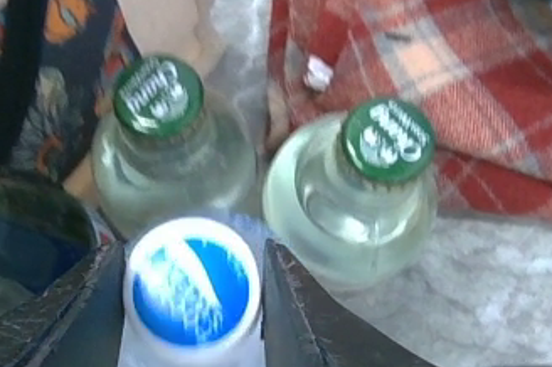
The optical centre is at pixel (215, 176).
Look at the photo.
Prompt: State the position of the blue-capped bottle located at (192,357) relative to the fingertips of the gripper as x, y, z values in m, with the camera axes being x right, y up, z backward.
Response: (0.001, -0.018, 0.015)

